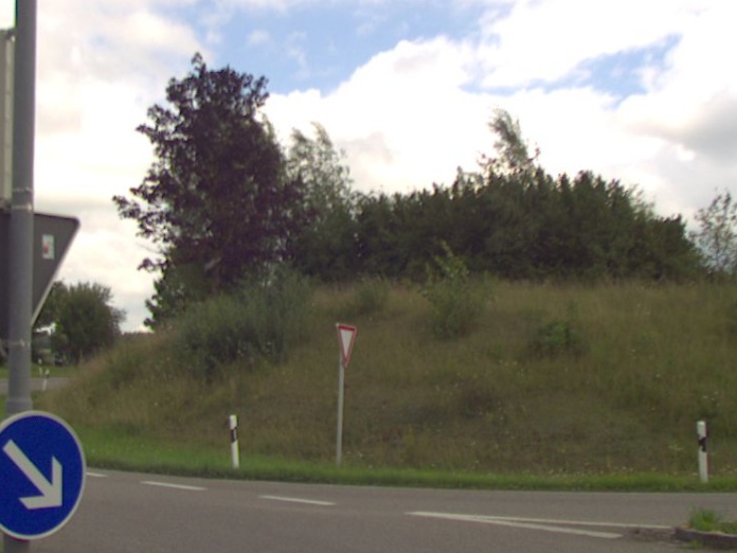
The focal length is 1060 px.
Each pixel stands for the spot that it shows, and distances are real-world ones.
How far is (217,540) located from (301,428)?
13.6 meters

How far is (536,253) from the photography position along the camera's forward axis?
3614cm

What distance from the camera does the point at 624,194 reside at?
37771 mm

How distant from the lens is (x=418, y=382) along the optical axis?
80.5 ft

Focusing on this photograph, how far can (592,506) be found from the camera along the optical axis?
1467 cm

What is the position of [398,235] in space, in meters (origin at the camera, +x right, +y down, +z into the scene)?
(1.05, -1.45, 40.52)

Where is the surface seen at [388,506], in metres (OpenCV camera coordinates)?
(0.25, 2.95, 13.86)

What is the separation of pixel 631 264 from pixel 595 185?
2.96m

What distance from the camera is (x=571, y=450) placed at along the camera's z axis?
21.9m

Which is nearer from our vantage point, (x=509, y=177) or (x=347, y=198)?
(x=509, y=177)

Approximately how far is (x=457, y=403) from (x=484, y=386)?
29.0 inches

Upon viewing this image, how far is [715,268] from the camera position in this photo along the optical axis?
37.9m

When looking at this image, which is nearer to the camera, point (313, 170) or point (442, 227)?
point (442, 227)

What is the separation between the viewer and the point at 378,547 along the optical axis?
9.87 m

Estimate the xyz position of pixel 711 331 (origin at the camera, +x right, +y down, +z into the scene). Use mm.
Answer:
(8361, 1368, 27505)

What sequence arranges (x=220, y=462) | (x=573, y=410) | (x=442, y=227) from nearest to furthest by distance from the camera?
(x=220, y=462) < (x=573, y=410) < (x=442, y=227)

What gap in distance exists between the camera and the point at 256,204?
33.7m

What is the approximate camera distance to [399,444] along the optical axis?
2186 centimetres

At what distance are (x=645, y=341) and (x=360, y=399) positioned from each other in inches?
270

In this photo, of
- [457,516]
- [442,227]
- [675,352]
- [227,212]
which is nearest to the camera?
[457,516]

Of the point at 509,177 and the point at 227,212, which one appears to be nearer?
the point at 227,212

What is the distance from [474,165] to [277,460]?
1812 centimetres

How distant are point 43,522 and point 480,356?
52.4ft
